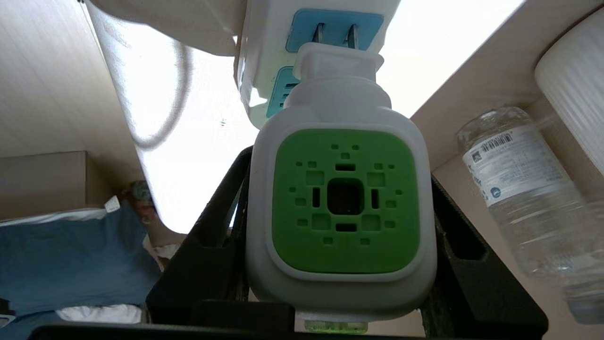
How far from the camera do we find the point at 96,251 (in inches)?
43.81

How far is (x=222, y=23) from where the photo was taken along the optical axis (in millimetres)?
127

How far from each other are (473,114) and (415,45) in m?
0.149

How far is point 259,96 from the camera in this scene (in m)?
0.150

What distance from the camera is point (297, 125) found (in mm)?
83

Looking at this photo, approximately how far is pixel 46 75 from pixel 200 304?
1.231 m

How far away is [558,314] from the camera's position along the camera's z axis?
271mm

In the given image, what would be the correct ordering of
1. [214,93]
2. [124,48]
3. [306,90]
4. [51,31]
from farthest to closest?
[51,31], [214,93], [124,48], [306,90]

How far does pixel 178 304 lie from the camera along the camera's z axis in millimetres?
63

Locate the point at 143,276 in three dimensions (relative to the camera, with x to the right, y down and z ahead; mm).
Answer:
(-679, 443, 1285)

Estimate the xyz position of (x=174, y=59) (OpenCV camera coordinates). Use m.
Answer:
(-0.059, -0.051, 0.139)

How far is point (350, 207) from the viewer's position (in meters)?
0.081

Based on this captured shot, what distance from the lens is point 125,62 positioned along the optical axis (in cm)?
13.9

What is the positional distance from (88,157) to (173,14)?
151.2 cm

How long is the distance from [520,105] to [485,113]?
0.036 metres

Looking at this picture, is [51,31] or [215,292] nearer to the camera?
[215,292]

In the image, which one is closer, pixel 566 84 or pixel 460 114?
pixel 566 84
